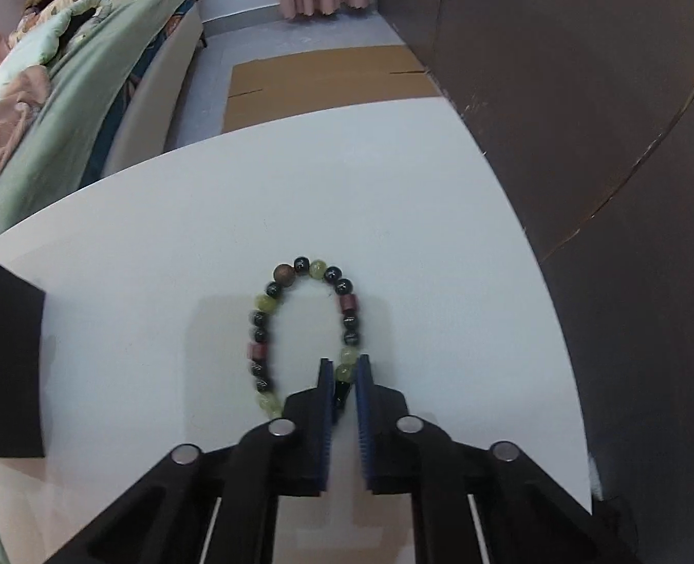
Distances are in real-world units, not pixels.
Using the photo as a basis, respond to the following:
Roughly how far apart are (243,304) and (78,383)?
117mm

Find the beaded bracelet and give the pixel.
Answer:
(265, 303)

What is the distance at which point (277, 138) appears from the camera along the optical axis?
179mm

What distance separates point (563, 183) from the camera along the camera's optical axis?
0.473 metres

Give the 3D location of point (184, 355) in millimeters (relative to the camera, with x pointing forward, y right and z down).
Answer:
(133, -77, 35)

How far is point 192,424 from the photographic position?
12.1 centimetres

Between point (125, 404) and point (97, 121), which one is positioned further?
point (97, 121)

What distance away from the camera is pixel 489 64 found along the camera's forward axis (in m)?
0.567

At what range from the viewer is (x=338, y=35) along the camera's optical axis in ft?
3.402

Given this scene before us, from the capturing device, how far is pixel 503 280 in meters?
0.138

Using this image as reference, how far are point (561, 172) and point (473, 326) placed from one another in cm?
53.5

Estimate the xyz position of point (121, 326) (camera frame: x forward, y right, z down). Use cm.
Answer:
(13.8, -12.2, 2.4)

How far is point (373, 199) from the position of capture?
0.521 ft

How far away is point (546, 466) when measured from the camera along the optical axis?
104 millimetres

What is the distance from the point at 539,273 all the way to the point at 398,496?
0.124m

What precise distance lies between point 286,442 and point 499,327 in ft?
0.342

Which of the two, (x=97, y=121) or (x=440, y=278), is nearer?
(x=440, y=278)

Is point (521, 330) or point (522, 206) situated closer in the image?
point (521, 330)
